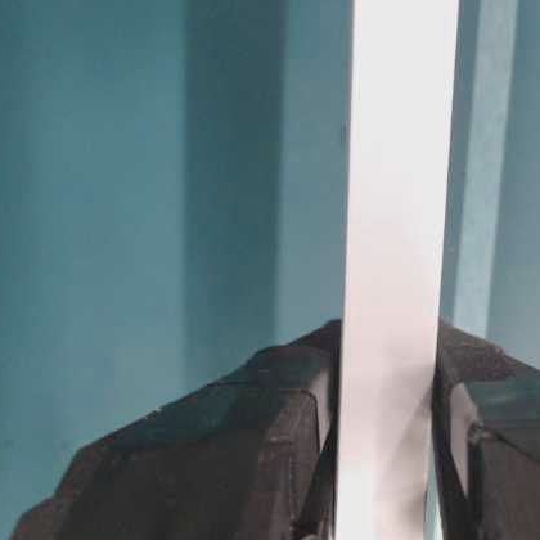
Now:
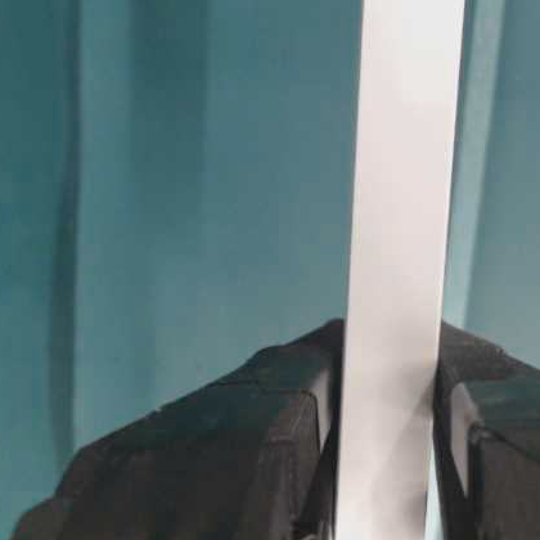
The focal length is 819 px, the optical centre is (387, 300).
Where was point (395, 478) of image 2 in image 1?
moved
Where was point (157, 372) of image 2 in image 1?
[64, 460]
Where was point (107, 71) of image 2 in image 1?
out of view
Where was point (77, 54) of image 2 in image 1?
out of view
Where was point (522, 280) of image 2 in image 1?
out of view
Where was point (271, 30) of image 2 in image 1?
out of view
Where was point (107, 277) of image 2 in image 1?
out of view
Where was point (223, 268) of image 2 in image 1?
[146, 314]
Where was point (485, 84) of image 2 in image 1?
[501, 45]
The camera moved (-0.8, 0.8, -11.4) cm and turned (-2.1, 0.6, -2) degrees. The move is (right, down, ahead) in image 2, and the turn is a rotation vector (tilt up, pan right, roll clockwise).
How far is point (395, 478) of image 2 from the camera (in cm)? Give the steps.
Match in image 1: it moved, so can't triangulate
Estimated depth ~ 13.0 cm
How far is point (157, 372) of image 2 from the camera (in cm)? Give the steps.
Match in image 1: (64, 460)
Lens distortion: small
With the camera's turn undone = (64, 460) rotated by (2.1, -0.6, 2) degrees = (51, 418)
Disparity in x = 51 - 157 = -106 px
Pixels from centre = 51 - 387 = -336 px
Depth = (focal length * move right - pixels from centre * move ahead) / disparity = (819 * (-0.8) - (-336) * (-11.4)) / (-106) = (-655.2 - 3830.4) / (-106) = -4485.6 / (-106) = 42.3 cm
